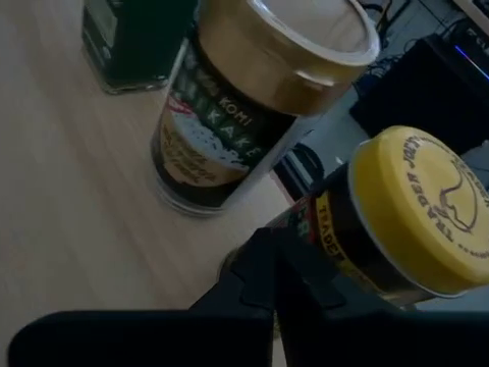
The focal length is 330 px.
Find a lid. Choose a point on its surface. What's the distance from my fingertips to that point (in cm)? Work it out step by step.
Where the fingertips would meet: at (272, 241), depth ~ 10.9 cm
Lid: at (422, 199), depth ~ 8.3 cm
Forward = object depth - fingertip depth = 8.3 - 10.9 = -2.6 cm
Right of the fingertips ~ 3.5 cm
Down from the fingertips ~ -1.5 cm
Distance = sqrt(forward**2 + right**2 + down**2) = sqrt((-2.6)**2 + 3.5**2 + (-1.5)**2) = 4.6 cm
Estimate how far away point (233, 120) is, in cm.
11.8
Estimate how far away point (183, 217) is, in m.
0.18
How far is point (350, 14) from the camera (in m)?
0.12
